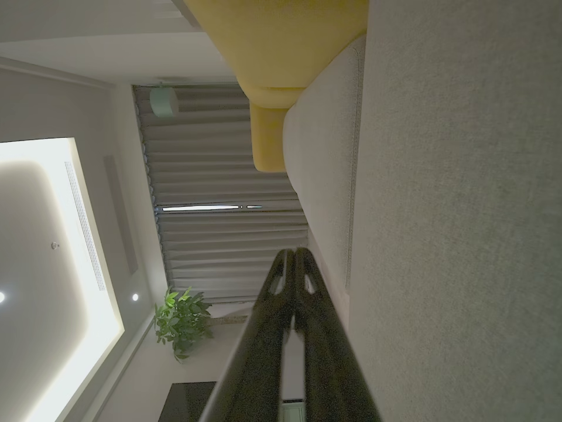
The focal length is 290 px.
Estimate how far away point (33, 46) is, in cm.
158.5
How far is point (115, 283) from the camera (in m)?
3.285
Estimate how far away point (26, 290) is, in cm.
223.1
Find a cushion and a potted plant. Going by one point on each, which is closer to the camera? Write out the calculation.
Cushion: pixel (502, 205), depth ≈ 13.9 cm
Potted plant: pixel (180, 320), depth ≈ 325.4 cm
Compare the depths: 13.9 < 325.4
Answer: cushion
